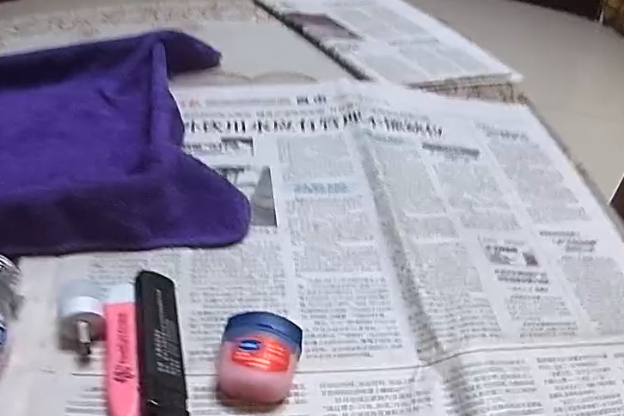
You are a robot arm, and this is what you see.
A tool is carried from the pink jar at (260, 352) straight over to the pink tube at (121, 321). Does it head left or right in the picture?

left

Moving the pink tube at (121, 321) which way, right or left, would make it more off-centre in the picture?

left

